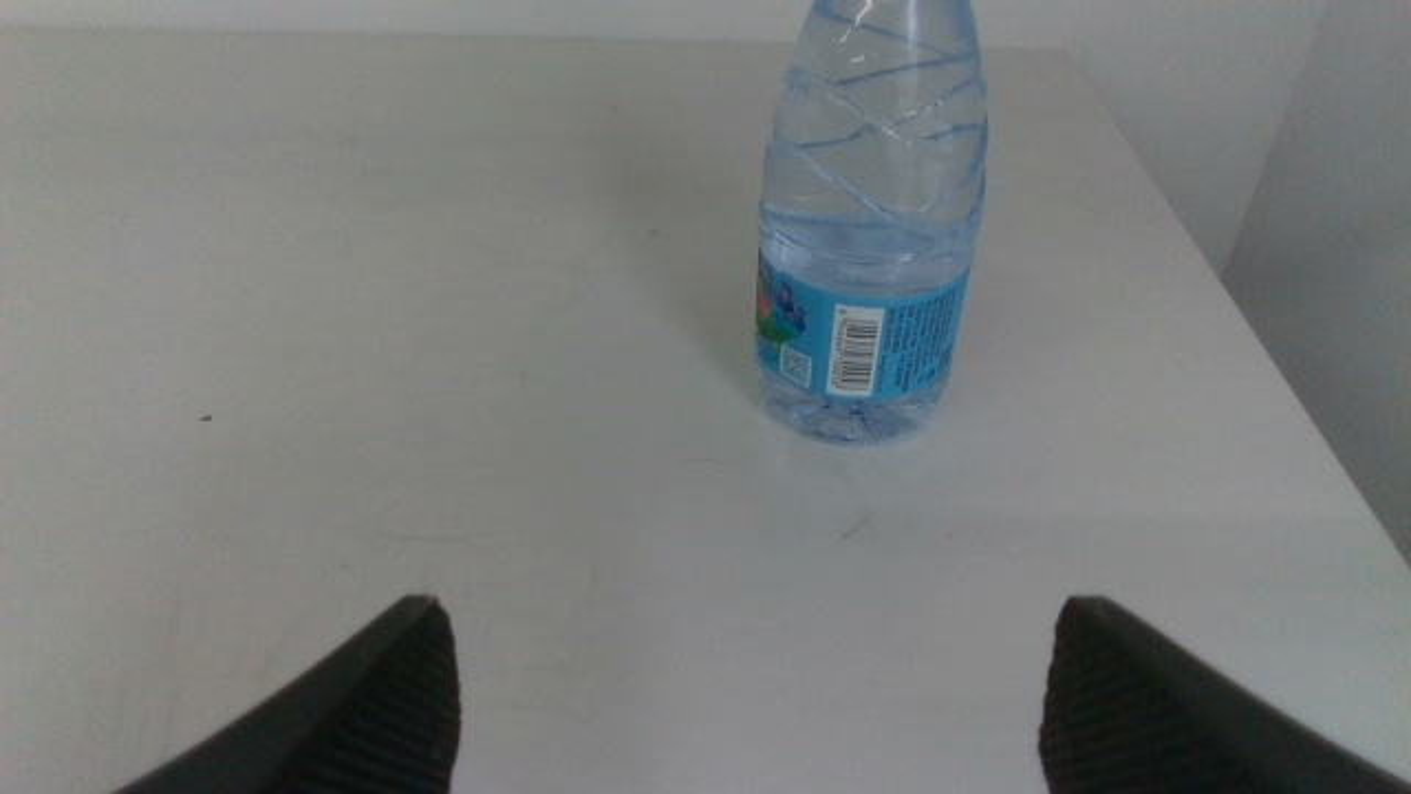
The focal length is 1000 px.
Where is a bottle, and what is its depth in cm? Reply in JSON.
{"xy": [874, 155], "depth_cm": 25.3}
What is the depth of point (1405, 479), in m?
0.488
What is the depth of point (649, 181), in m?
0.450
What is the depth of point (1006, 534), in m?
0.292
